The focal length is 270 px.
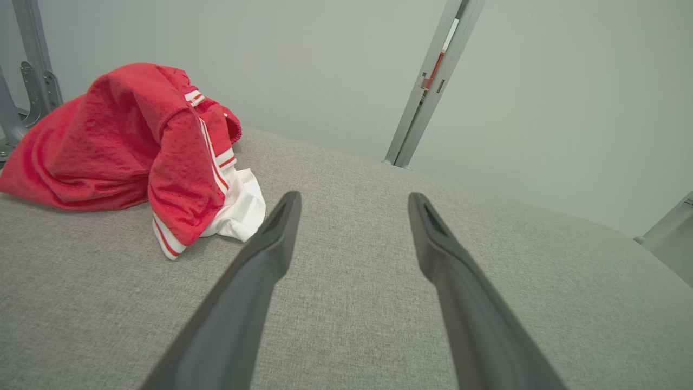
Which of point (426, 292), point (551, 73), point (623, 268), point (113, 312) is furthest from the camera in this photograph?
point (551, 73)

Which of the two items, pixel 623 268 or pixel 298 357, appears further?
pixel 623 268

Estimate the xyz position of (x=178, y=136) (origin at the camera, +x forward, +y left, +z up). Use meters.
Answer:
(0.200, 0.129, 0.038)

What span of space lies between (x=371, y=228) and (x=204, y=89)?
64.5 centimetres

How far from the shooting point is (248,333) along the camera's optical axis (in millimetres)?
62

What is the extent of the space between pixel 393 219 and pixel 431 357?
0.154 m

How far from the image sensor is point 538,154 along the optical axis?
768 mm

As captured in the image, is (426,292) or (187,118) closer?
(187,118)

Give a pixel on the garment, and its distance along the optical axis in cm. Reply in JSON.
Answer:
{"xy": [119, 140], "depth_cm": 21.7}

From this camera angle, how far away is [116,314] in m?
0.170

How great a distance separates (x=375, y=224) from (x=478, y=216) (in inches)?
7.41

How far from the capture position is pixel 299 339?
0.625 feet

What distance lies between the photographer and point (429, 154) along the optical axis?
783mm

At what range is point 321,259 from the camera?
0.820 feet

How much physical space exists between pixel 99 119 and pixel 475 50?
71.9cm

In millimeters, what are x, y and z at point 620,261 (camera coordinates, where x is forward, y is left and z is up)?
(421, -458, -127)

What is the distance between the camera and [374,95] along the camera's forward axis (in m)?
0.694

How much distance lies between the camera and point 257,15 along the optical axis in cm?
60.3
